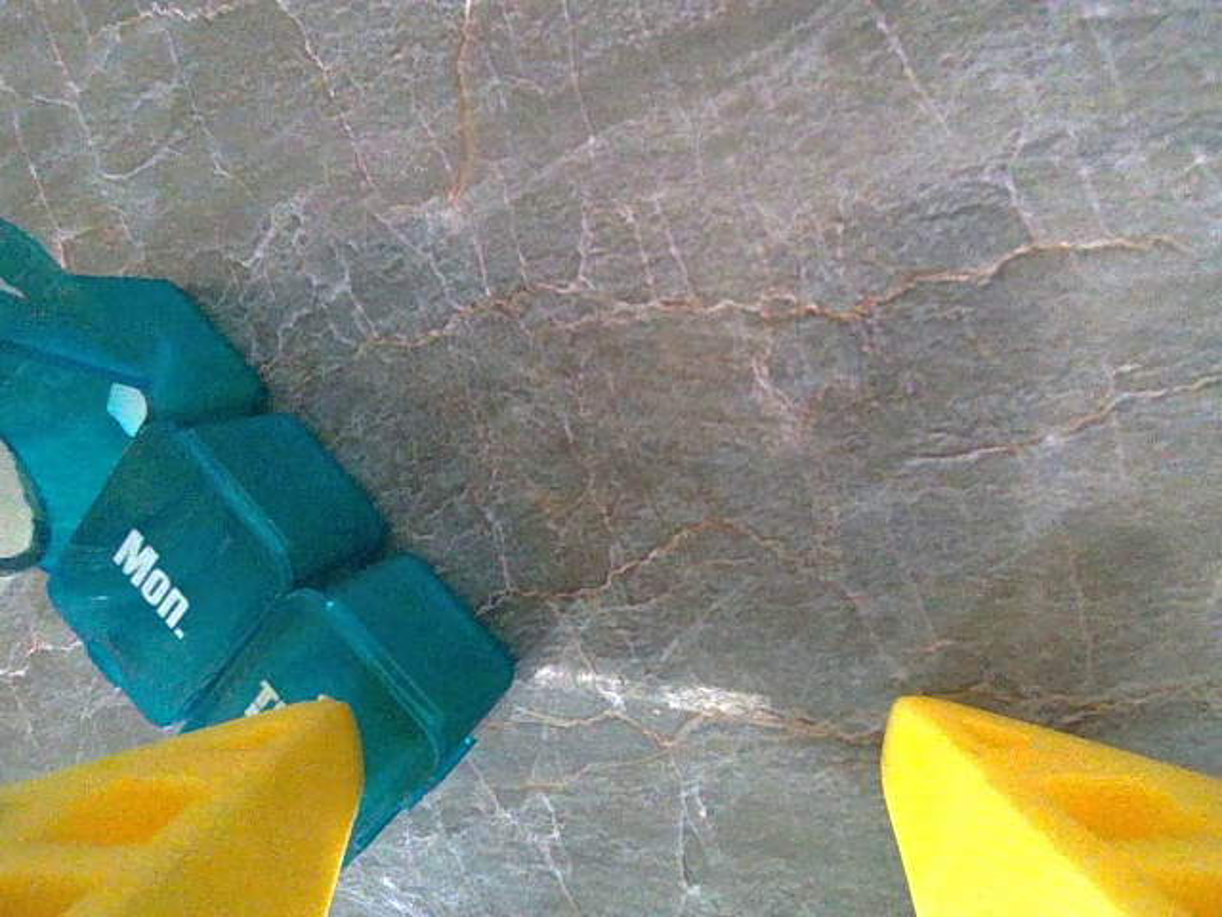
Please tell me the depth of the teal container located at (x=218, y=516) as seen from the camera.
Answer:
0.094 m
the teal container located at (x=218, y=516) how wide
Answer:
0.028 m
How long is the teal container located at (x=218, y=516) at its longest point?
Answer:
0.043 m
